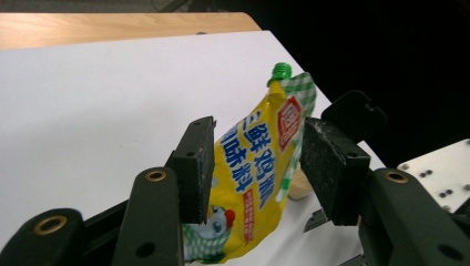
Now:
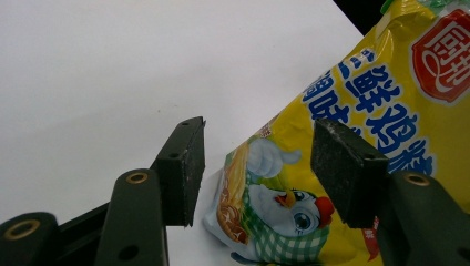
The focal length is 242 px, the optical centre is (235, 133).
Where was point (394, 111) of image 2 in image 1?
[266, 153]
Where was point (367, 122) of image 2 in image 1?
[254, 159]
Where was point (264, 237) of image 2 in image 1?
[194, 241]
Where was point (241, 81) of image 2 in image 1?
[193, 118]
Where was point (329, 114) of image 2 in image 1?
[235, 153]
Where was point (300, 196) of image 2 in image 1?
[216, 210]
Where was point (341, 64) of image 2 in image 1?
[244, 120]
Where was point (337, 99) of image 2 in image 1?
[239, 143]
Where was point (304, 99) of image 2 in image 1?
[220, 142]
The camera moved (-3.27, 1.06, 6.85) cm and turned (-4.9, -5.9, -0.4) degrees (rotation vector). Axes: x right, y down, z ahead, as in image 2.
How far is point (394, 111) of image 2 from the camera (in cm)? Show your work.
In image 1: (266, 153)
Lens distortion: small
With the camera's turn undone = (266, 153) rotated by (4.9, 5.9, 0.4) degrees = (292, 133)
Disparity in x = 292 − 394 = -102 px
Pixels from centre = 292 − 235 = 57 px
Depth = (focal length × move right − pixels from centre × move ahead) ÷ disparity = (242 × (-3.27) − 57 × 6.85) ÷ (-102) = (-791.34 − 390.45) ÷ (-102) = -1181.79 ÷ (-102) = 11.6 cm
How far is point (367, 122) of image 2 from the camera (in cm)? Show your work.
In image 1: (254, 159)
Lens distortion: small
With the camera's turn undone = (254, 159) rotated by (4.9, 5.9, 0.4) degrees = (279, 139)
Disparity in x = 279 − 367 = -88 px
Pixels from centre = 279 − 235 = 44 px
Depth = (focal length × move right − pixels from centre × move ahead) ÷ disparity = (242 × (-3.27) − 44 × 6.85) ÷ (-88) = (-791.34 − 301.4) ÷ (-88) = -1092.74 ÷ (-88) = 12.4 cm
